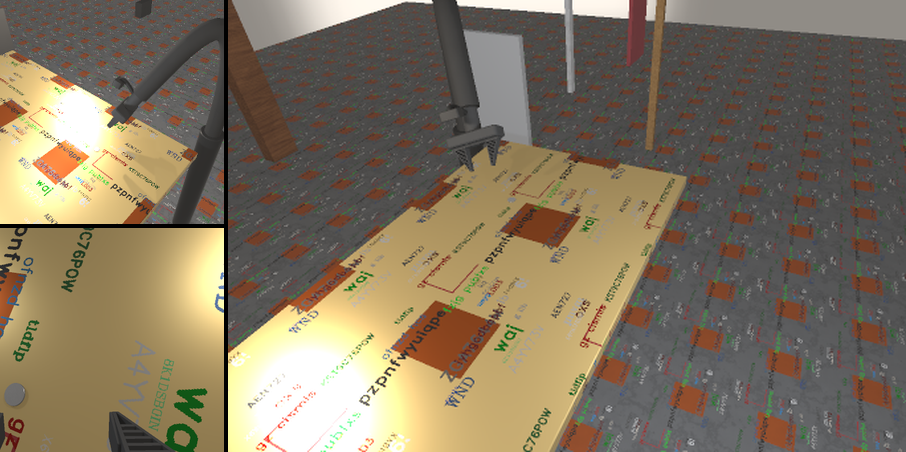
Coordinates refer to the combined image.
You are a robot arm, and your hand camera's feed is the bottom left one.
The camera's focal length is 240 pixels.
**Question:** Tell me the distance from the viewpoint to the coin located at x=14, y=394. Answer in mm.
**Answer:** 216 millimeters

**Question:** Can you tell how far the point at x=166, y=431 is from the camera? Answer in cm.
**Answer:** 18.9 centimeters

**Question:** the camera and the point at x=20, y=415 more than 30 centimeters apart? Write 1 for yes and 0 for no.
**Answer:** 0

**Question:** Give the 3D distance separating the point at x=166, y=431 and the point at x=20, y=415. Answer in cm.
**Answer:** 12.3 centimeters

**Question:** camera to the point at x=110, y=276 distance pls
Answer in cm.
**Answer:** 24.0 centimeters

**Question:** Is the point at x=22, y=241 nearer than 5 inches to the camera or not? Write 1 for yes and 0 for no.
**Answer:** 0

